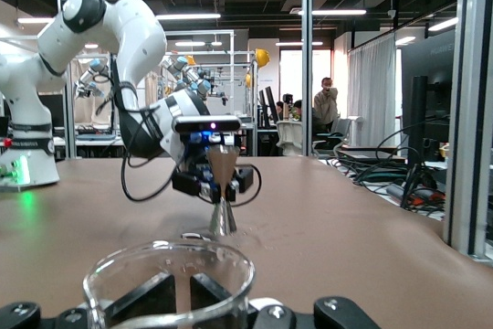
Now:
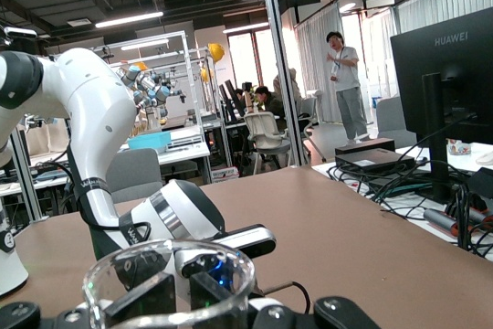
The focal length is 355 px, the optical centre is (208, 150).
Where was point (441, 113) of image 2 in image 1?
[423, 110]
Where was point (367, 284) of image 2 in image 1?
[313, 213]
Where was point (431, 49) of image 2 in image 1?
[426, 58]
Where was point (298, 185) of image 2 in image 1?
[297, 165]
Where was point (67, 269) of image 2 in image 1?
[89, 181]
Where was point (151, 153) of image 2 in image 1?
hidden
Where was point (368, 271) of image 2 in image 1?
[318, 208]
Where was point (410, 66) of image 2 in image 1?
[410, 73]
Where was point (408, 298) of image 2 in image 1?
[338, 221]
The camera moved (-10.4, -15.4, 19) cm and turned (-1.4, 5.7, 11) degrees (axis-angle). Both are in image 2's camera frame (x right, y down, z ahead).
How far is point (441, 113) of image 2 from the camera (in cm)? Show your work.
Same point in image 1: (423, 110)
Lens distortion: small
With the camera's turn undone = (423, 110) rotated by (1.4, -5.7, -11) degrees = (367, 68)
Disparity in x = 367 − 441 = -74 px
Pixels from centre = 367 − 208 = 159 px
Depth = (focal length × move right − pixels from centre × move ahead) ÷ disparity = (355 × (-10.4) − 159 × 19) ÷ (-74) = (-3692 − 3021) ÷ (-74) = -6713 ÷ (-74) = 90.7 cm
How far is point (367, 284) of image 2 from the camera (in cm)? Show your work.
Same point in image 1: (313, 213)
Lens distortion: small
With the camera's turn undone = (313, 213) rotated by (1.4, -5.7, -11) degrees = (284, 185)
Disparity in y = 185 − 284 = -99 px
Pixels from centre = 185 − 150 = 35 px
Depth = (focal length × move down − pixels from centre × move ahead) ÷ disparity = (355 × (-15.4) − 35 × 19) ÷ (-99) = (-5467 − 665) ÷ (-99) = -6132 ÷ (-99) = 61.9 cm
